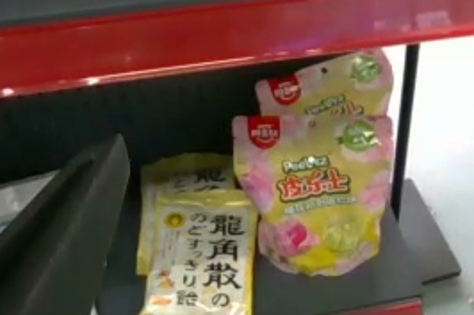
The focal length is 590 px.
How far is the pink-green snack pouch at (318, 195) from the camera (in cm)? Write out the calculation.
Physical span: about 16.0 cm
Endpoints: (248, 195), (389, 195)
Span in the image = 389 - 248 = 141 px
Distance from the camera = focal length * physical span / span in the image = 590 * 16.0 / 141 = 67.0 cm
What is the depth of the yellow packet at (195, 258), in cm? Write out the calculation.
Physical span: about 12.2 cm
Endpoints: (152, 256), (251, 262)
Span in the image = sqrt((251 - 152)^2 + (262 - 256)^2) = 99 px
Distance from the camera = focal length * physical span / span in the image = 590 * 12.2 / 99 = 72.7 cm
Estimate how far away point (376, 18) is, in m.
0.385
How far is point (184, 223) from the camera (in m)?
0.759
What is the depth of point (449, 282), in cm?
133.7
